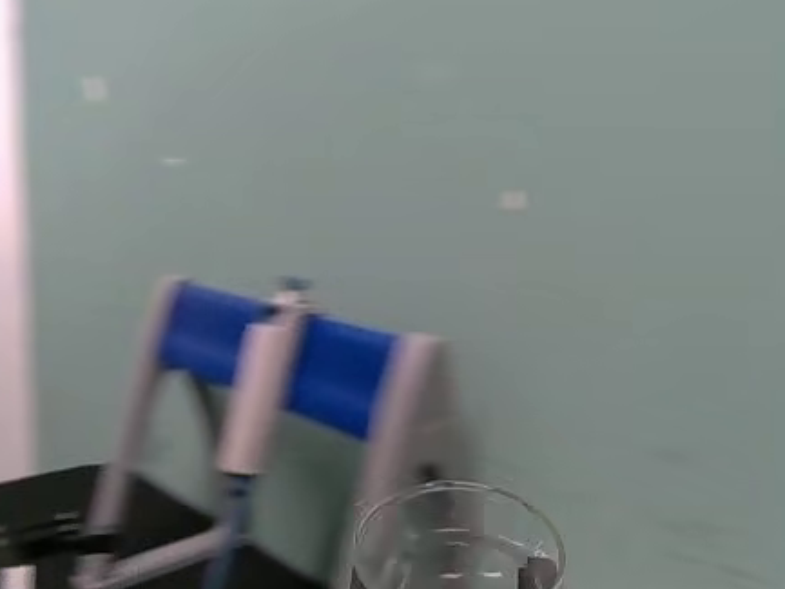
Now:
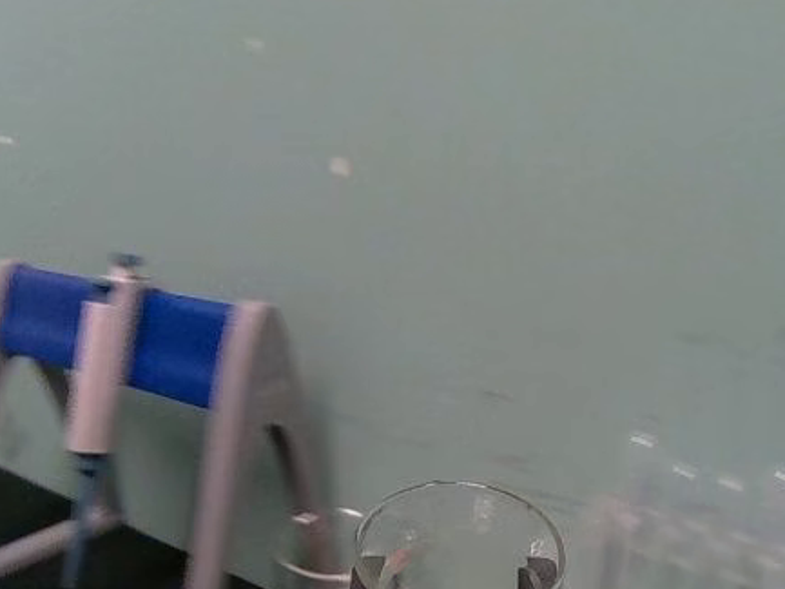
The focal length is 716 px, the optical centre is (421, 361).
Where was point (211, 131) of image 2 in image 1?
[382, 159]
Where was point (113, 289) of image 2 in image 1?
[279, 311]
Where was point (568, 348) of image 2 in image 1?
[766, 408]
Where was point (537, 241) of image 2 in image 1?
[738, 289]
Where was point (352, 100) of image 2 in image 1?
[536, 131]
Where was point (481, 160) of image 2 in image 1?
[678, 198]
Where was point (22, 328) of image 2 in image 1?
[185, 343]
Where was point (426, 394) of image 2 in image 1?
[593, 444]
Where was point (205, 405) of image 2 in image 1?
[363, 435]
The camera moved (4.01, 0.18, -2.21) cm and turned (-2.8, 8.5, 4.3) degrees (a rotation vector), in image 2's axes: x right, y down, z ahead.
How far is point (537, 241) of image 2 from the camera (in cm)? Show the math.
Match in image 1: (738, 289)
Lens distortion: small
With the camera's turn undone = (738, 289) rotated by (2.8, -8.5, -4.3) degrees = (613, 239)
Parallax in x = 613 - 537 = 76 px
Pixels from centre = 613 - 421 = 192 px
Depth = (focal length * move right - pixels from centre * move ahead) / parallax = (716 * 4.01 - 192 * (-2.21)) / 76 = (2871.16 - (-424.32)) / 76 = 3295.48 / 76 = 43.4 cm
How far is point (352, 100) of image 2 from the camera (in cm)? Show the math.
Match in image 1: (536, 131)
Lens distortion: small
With the camera's turn undone = (536, 131) rotated by (2.8, -8.5, -4.3) degrees = (411, 90)
Parallax in x = 411 - 352 = 59 px
Pixels from centre = 411 - 421 = -10 px
Depth = (focal length * move right - pixels from centre * move ahead) / parallax = (716 * 4.01 - (-10) * (-2.21)) / 59 = (2871.16 - 22.1) / 59 = 2849.06 / 59 = 48.3 cm
